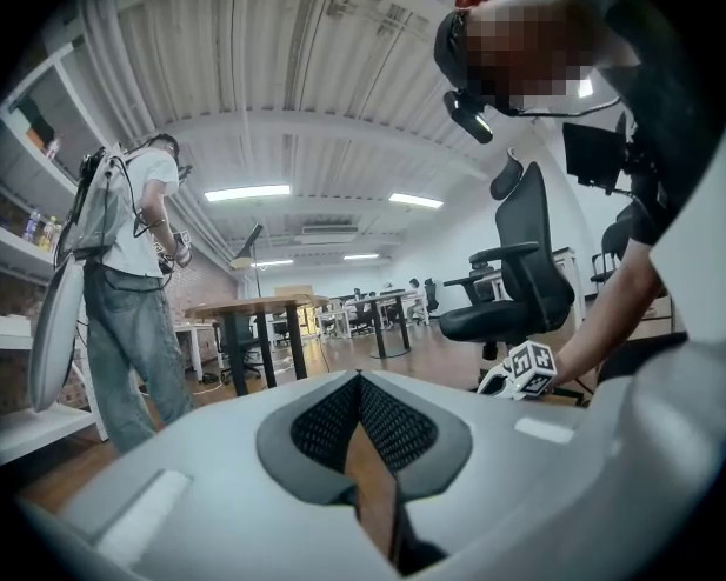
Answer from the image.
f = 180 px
Q: Between the surface at [439, 261] and the surface at [280, 166], which is nearer the lens?
A: the surface at [439, 261] B: the surface at [280, 166]
A: B: the surface at [280, 166]
Q: Ranking the surface at [255, 299] and the surface at [341, 235] by distance from the camera, which comes out farther?
A: the surface at [341, 235] B: the surface at [255, 299]
A: A: the surface at [341, 235]
Q: Tell me how far into the scene the surface at [420, 236] sits, measured from the camera.
A: 4.7 m B: 15.7 m C: 28.7 m D: 8.6 m
A: A: 4.7 m
Q: The surface at [306, 169] — depth?
A: 1.7 m B: 2.6 m
A: B: 2.6 m
Q: The surface at [420, 236] is how far from the surface at [439, 261]?
A: 1.0 m B: 0.3 m C: 1.6 m D: 0.6 m
A: A: 1.0 m
Q: Tell me if the surface at [255, 364] is nearer to the camera than 3 m.
A: No B: Yes
A: B: Yes
